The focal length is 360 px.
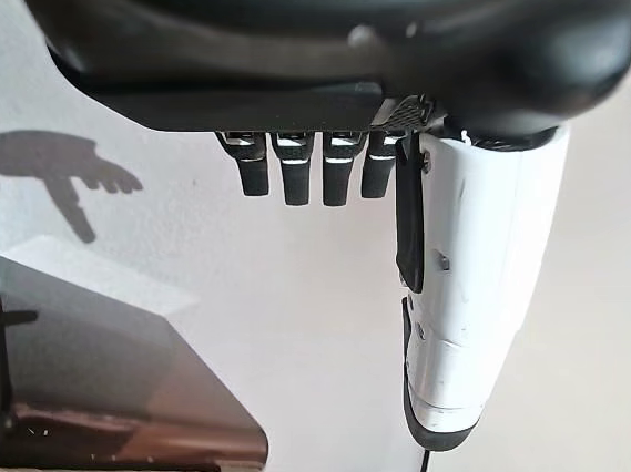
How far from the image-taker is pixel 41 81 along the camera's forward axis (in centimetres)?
44.2

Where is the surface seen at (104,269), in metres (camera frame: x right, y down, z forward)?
(-0.299, 0.048, 0.516)

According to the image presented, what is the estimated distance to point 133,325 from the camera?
1.503 feet

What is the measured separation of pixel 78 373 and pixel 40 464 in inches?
2.58

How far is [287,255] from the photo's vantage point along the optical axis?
30.18 inches

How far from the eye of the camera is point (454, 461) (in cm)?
113.4

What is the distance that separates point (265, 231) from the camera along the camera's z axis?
71.8 centimetres

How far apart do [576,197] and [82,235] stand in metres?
1.259

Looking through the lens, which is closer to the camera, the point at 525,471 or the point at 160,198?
the point at 160,198

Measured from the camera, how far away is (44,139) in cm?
45.1

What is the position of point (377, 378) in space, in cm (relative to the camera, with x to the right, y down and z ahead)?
(18.3, 42.1, 107.2)

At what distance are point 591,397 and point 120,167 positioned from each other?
125.5 centimetres

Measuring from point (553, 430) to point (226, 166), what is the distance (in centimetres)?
112.9

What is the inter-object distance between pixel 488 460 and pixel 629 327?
0.552 meters

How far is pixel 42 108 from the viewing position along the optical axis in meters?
0.446

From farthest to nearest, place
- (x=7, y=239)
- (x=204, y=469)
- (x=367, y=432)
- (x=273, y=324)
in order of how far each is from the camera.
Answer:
(x=367, y=432) → (x=273, y=324) → (x=7, y=239) → (x=204, y=469)

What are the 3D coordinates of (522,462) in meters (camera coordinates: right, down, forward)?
(0.595, 0.651, 1.039)

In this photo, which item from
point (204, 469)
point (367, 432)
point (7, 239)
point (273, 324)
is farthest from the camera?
point (367, 432)

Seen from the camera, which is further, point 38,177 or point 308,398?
point 308,398

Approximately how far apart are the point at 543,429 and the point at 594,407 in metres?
0.148

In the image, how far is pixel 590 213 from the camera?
1.056m

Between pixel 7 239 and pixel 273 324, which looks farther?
pixel 273 324

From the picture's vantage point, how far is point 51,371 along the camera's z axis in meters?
0.253
